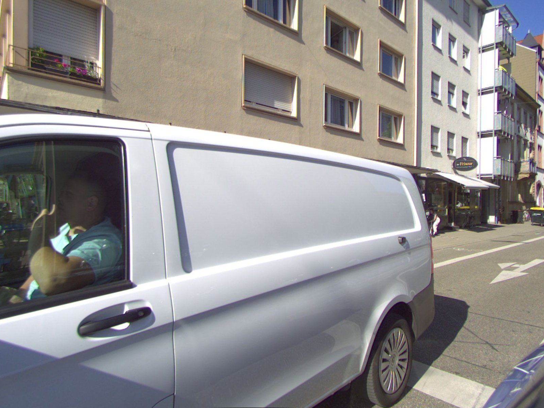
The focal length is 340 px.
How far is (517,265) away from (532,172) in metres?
26.1

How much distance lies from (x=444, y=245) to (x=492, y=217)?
17.2m

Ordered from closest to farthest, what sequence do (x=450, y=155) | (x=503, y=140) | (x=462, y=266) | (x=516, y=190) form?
(x=462, y=266)
(x=450, y=155)
(x=503, y=140)
(x=516, y=190)

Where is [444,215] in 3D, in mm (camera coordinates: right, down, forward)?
(9506, 602, 19248)

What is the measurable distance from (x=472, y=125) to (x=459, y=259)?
52.6ft

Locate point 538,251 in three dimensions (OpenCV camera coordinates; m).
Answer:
(8.44, 1.46, 11.26)

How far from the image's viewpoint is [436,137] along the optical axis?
1876cm

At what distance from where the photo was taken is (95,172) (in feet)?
4.35

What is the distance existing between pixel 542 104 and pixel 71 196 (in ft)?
144

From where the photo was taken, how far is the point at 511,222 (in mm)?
26729

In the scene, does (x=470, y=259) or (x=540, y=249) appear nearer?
(x=470, y=259)

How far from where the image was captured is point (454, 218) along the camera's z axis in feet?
68.7

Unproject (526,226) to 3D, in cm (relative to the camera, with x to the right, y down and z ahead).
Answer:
(1718, 144, 2390)

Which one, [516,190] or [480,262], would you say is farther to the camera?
[516,190]

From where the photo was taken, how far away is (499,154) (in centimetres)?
2529

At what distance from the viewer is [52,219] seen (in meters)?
1.27

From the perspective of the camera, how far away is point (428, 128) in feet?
59.1

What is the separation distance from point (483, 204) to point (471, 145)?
262 inches

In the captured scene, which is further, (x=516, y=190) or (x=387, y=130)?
(x=516, y=190)

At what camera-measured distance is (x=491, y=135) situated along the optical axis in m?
22.9

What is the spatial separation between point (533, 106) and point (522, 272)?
3331cm

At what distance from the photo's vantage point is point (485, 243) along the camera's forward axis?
13.5 metres

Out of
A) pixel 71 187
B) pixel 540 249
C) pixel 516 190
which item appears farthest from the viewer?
pixel 516 190
